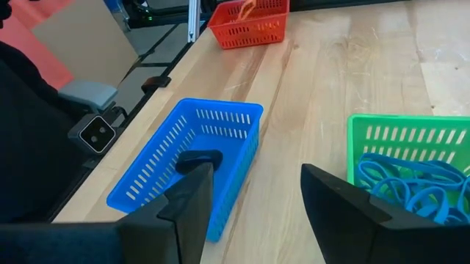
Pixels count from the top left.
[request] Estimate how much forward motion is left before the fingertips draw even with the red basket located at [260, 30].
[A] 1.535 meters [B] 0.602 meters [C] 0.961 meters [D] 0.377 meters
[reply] D
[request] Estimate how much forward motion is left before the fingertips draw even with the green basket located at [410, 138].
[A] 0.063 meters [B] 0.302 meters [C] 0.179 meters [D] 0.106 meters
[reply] D
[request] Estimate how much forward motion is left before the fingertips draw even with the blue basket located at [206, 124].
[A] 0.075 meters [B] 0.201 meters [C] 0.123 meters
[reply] B
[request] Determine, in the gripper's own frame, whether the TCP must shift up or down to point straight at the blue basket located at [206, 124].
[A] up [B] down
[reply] B
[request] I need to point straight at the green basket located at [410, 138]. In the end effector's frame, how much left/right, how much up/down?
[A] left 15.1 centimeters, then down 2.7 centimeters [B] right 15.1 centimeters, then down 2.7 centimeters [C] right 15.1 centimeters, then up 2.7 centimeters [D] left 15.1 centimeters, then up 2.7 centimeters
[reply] B
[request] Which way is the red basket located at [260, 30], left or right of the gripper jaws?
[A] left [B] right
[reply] B
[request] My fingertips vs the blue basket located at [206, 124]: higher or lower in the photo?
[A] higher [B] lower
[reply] B
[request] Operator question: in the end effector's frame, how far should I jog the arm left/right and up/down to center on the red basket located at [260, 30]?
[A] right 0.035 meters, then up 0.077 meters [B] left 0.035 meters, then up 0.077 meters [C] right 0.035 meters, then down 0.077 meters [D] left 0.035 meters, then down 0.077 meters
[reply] A
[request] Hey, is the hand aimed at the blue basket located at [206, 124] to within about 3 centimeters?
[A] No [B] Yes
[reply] A
